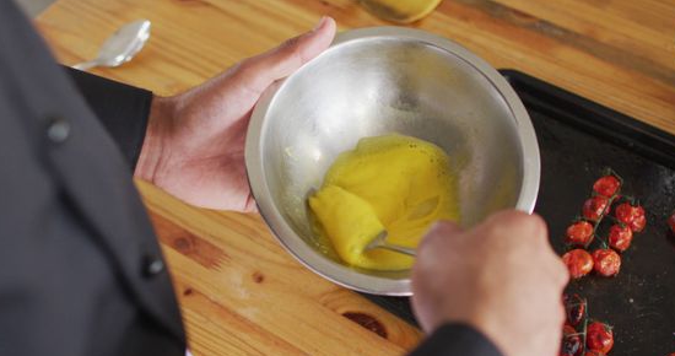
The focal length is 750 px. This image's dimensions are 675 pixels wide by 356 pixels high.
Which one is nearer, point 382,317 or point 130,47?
point 382,317

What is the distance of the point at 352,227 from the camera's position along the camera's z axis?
2.13ft

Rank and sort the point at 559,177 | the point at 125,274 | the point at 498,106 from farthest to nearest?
1. the point at 559,177
2. the point at 498,106
3. the point at 125,274

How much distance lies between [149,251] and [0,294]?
103 mm

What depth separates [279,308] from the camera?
79cm

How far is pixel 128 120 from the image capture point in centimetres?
74

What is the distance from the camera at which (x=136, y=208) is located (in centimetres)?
48

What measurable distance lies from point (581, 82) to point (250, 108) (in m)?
0.43

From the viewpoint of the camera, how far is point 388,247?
0.65 m

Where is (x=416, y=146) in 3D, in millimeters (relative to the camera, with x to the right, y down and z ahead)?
(79, -31, 752)

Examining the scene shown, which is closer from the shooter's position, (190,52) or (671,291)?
(671,291)

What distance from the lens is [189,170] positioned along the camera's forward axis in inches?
31.2

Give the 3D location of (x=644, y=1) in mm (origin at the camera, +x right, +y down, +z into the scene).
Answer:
(413, -237, 1009)

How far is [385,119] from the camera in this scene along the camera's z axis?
776mm

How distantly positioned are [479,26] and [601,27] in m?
0.16

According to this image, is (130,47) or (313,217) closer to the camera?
(313,217)

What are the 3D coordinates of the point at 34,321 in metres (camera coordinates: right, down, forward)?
(-0.17, 0.08, 0.41)

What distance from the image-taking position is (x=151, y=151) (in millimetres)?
771

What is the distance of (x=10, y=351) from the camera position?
41 centimetres

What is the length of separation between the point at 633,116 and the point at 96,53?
690 mm

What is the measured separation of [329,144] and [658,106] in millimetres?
432

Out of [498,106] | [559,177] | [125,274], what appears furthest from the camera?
[559,177]

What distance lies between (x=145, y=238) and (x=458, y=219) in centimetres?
32
